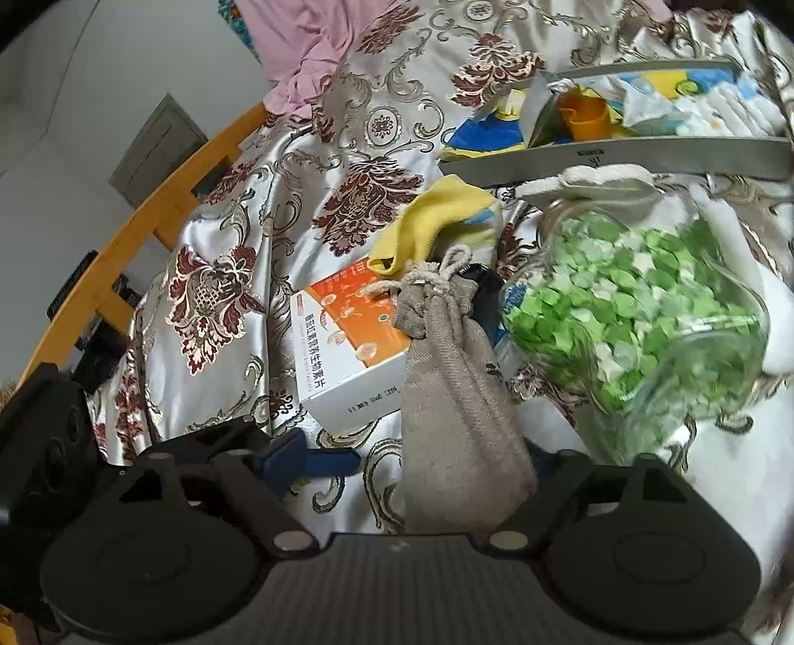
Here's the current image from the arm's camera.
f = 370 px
the orange-and-white box @ (348, 348) width across (inches): 2.8
farther item, the orange-and-white box @ (348, 348) vs the wooden bed rail @ (161, 216): wooden bed rail
real distance the orange-and-white box @ (348, 348) to the wooden bed rail @ (161, 216) (inches): 23.2
